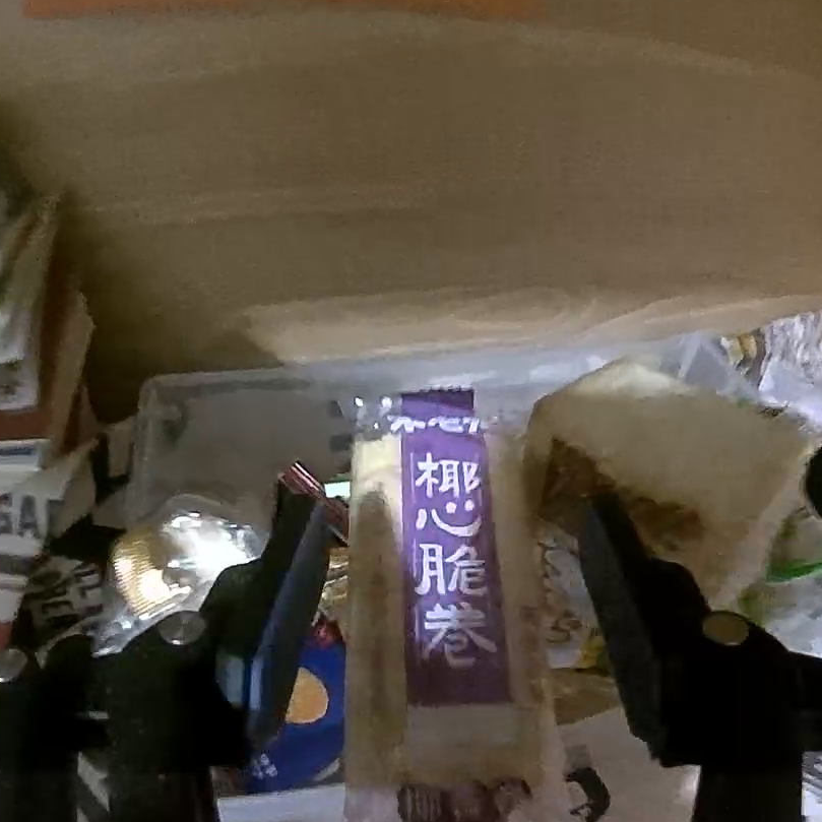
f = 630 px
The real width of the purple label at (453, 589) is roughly two centimetres.
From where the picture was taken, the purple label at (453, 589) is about thirteen centimetres away.
